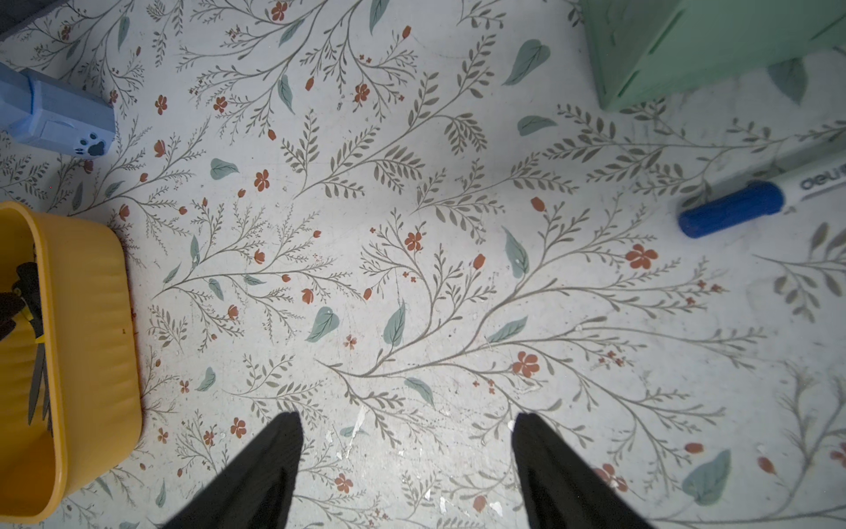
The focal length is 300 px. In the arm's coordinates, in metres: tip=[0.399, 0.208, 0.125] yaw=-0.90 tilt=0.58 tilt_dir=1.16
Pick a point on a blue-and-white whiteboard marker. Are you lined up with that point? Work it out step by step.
Blue-and-white whiteboard marker: at (732, 208)
Spot straight below the gripper: (461, 345)
Error right in the image ≈ 0.143 m
Error up in the image ≈ 0.081 m
Image right, in the arm's axes = (cos(yaw), sin(yaw)) = (cos(-0.90), sin(-0.90)) = (0.622, -0.783)
Image up, in the arm's axes = (-sin(yaw), cos(yaw)) = (0.783, 0.622)
Move = error right × image right + error up × image up = 0.143 × (0.622, -0.783) + 0.081 × (0.783, 0.622) = (0.152, -0.062) m
New position = tip + move = (0.399, 0.208) + (0.152, -0.062) = (0.551, 0.146) m
Length of the move = √(0.152² + (-0.062)²) = 0.164 m
Lined up (within 0.02 m)? 0.164 ≥ 0.02, so no
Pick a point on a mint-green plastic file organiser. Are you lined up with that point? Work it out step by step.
Mint-green plastic file organiser: at (665, 46)
Spot straight below the gripper: (461, 345)
Error right in the image ≈ 0.095 m
Error up in the image ≈ 0.139 m
Image right, in the arm's axes = (cos(yaw), sin(yaw)) = (cos(-0.90), sin(-0.90)) = (0.622, -0.783)
Image up, in the arm's axes = (-sin(yaw), cos(yaw)) = (0.783, 0.622)
Move = error right × image right + error up × image up = 0.095 × (0.622, -0.783) + 0.139 × (0.783, 0.622) = (0.168, 0.012) m
New position = tip + move = (0.399, 0.208) + (0.168, 0.012) = (0.567, 0.220) m
Length of the move = √(0.168² + 0.012²) = 0.168 m
Lined up (within 0.02 m)? 0.168 ≥ 0.02, so no
